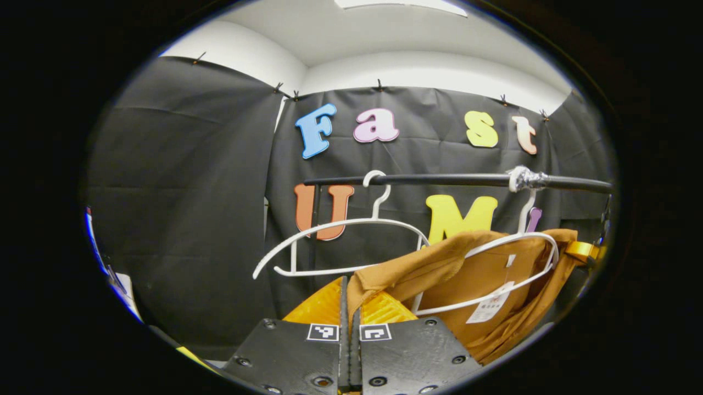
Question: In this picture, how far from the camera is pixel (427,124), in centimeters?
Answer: From where the picture was taken, pixel (427,124) is about 71.1 centimeters away.

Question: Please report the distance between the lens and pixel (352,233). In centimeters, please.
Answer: From where the picture was taken, pixel (352,233) is about 75.2 centimeters away.

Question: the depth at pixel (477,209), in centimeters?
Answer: The range from the camera to pixel (477,209) is 60.6 centimeters.

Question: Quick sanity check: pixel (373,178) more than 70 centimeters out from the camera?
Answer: no

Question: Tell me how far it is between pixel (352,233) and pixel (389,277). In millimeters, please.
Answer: The vector from pixel (352,233) to pixel (389,277) has a length of 639 millimeters.

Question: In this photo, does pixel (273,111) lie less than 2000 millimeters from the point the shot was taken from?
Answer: yes

